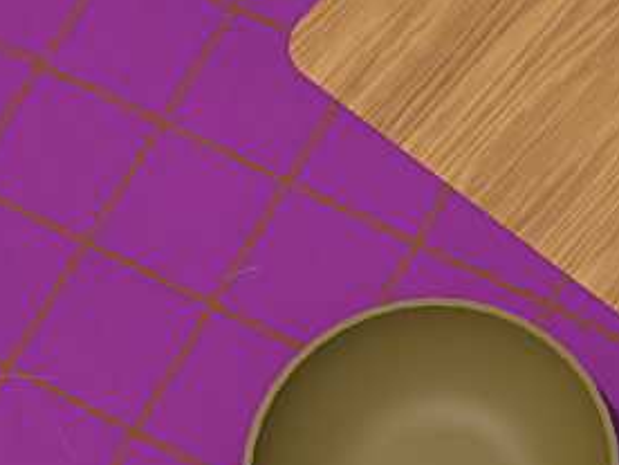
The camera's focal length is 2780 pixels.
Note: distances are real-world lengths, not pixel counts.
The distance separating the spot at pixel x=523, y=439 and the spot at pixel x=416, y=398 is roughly 1.7 in.
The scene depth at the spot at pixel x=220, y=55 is 43.8 in.
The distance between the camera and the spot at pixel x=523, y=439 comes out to 40.4 in.
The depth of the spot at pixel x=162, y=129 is 43.4 in.
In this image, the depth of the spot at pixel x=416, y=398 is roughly 40.9 in.
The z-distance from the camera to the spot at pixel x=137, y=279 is 42.4 in.
